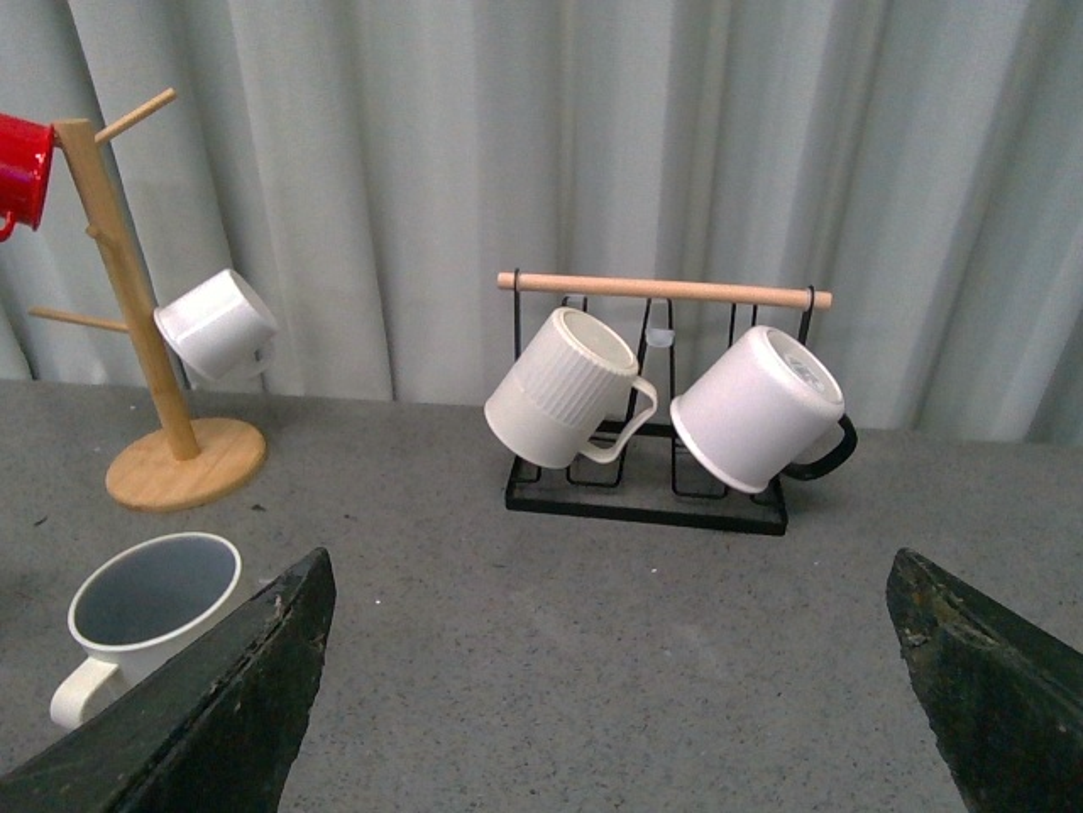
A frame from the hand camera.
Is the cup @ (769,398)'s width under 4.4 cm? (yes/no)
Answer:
No.
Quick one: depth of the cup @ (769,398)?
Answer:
441 mm.
